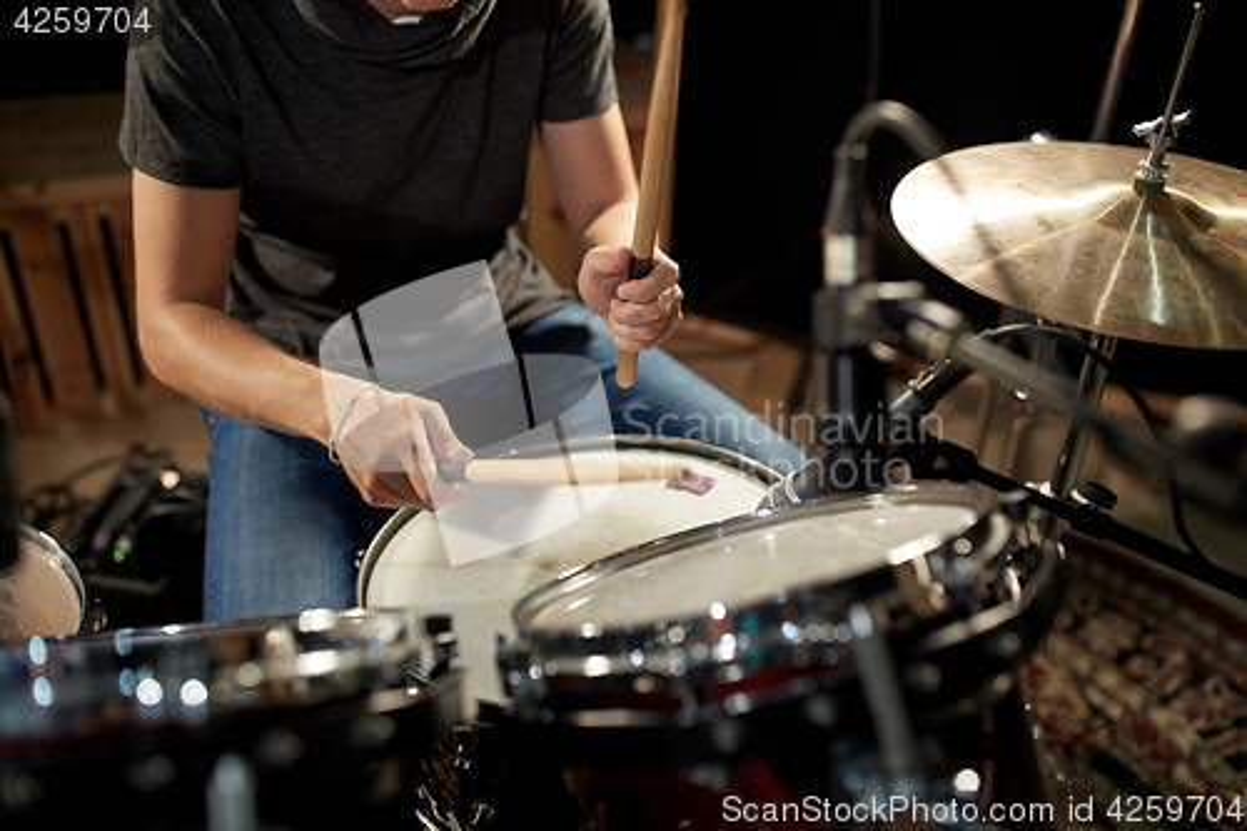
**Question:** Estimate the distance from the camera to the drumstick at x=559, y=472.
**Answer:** 980 millimetres

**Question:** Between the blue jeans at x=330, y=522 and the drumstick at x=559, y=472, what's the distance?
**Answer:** 219 millimetres

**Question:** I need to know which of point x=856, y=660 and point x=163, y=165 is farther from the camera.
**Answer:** Point x=163, y=165

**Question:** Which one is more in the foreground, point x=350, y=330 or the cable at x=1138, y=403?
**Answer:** The cable at x=1138, y=403

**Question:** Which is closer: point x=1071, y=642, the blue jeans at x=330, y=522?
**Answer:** The blue jeans at x=330, y=522

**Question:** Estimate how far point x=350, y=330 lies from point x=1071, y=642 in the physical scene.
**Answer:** 935 millimetres

